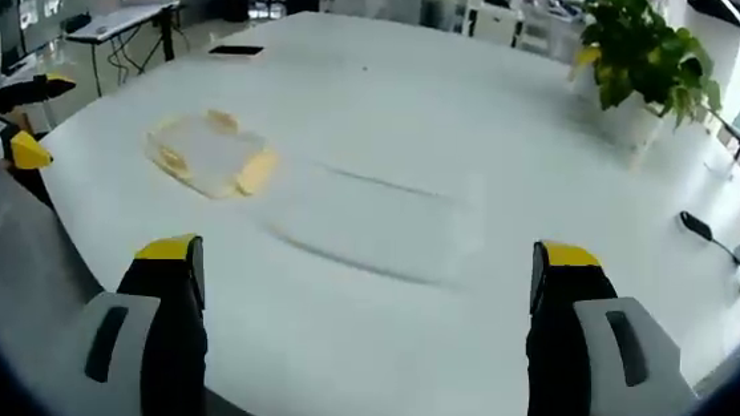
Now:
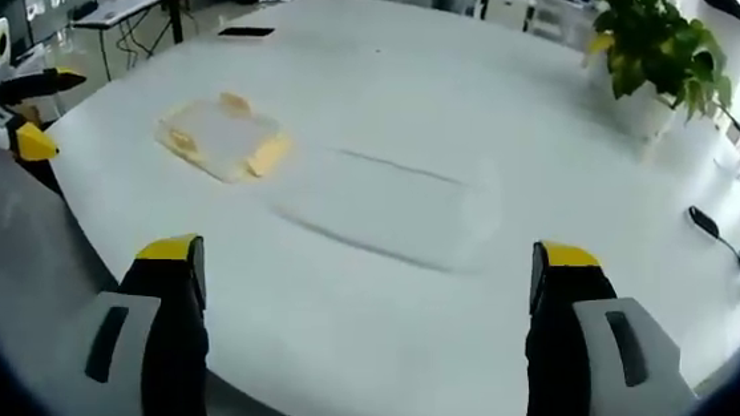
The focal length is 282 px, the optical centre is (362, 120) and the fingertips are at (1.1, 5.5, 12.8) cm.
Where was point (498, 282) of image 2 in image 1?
[487, 294]
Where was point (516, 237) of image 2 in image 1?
[503, 249]
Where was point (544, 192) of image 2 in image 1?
[530, 204]
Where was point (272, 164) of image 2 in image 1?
[261, 182]
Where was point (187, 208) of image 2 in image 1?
[177, 223]
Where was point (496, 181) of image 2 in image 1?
[482, 196]
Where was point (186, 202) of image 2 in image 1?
[175, 218]
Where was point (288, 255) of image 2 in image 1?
[278, 271]
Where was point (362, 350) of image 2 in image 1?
[353, 363]
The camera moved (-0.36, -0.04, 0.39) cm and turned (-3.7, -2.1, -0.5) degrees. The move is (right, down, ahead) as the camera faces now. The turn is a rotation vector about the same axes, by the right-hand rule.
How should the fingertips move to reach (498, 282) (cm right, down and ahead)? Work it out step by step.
In image 1: (487, 294)
Lens distortion: too large to triangulate
Depth by eye ≈ 19.1 cm
Right of the camera ≈ 11.7 cm
Down from the camera ≈ 13.9 cm
From the fingertips = (right, down, depth) - fingertips = (11.7, 13.9, 19.1) - (1.1, 5.5, 12.8) = (10.6, 8.4, 6.3) cm
Would closing now pinch that exact spot? no
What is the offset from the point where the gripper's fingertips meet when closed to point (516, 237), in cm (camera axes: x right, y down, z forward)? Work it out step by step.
In image 1: (503, 249)
Lens distortion: too large to triangulate
Depth by eye ≈ 22.9 cm
Right of the camera ≈ 15.1 cm
Down from the camera ≈ 11.5 cm
From the fingertips = (right, down, depth) - fingertips = (15.1, 11.5, 22.9) - (1.1, 5.5, 12.8) = (14.0, 6.0, 10.1) cm
Would closing now pinch that exact spot? no
